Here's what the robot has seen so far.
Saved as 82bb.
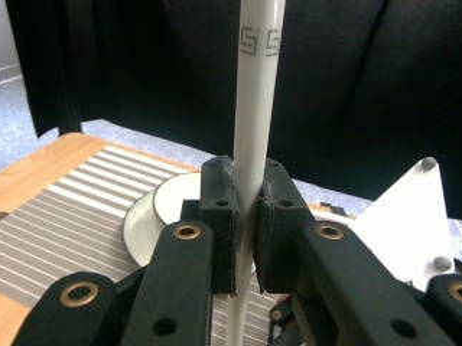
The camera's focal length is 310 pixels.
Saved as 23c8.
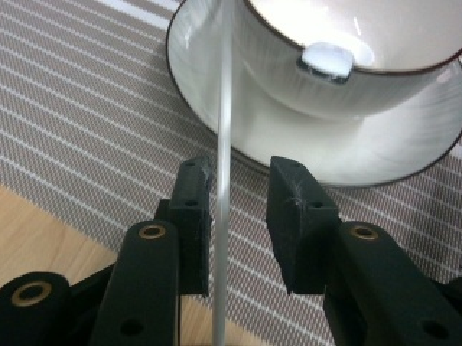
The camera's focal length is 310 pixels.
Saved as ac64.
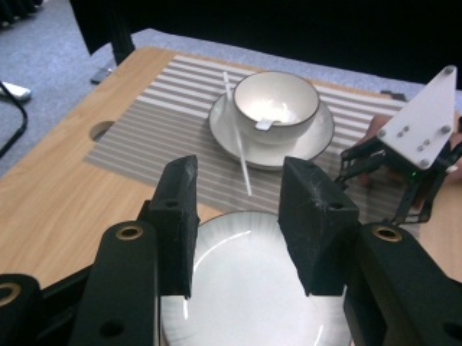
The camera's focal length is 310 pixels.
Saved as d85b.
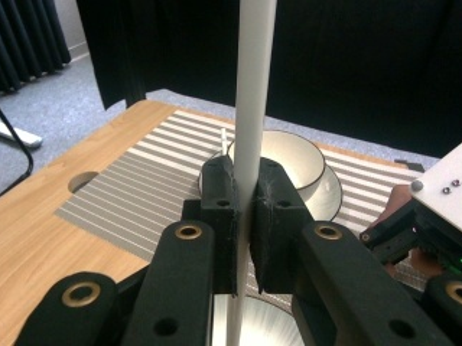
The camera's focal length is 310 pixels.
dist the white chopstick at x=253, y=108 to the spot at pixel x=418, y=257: 27.0 centimeters
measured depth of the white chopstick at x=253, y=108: 7.9 centimeters
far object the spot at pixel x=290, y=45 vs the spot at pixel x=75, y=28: the spot at pixel x=75, y=28
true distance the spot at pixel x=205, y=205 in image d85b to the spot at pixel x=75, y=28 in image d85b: 273.6 centimeters
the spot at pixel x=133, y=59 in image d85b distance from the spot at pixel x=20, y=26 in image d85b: 102.8 centimeters
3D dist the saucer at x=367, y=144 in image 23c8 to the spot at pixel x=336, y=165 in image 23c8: 2.7 centimeters
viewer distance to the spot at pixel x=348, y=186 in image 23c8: 14.8 centimeters
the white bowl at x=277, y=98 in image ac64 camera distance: 46.2 centimeters
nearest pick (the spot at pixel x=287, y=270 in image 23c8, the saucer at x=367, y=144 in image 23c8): the spot at pixel x=287, y=270 in image 23c8
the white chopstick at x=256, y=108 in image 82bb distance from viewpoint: 7.7 centimeters
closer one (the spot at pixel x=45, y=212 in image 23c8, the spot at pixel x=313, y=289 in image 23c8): the spot at pixel x=313, y=289 in image 23c8
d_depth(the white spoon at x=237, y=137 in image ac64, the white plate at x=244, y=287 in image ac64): 9.8 centimeters
